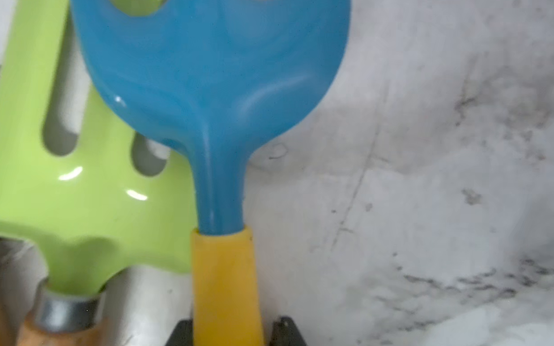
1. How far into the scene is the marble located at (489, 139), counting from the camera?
11.0 cm.
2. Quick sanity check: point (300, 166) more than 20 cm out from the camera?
No.
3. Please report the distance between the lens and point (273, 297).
10.2 cm.
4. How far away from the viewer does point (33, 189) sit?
7.7 cm.
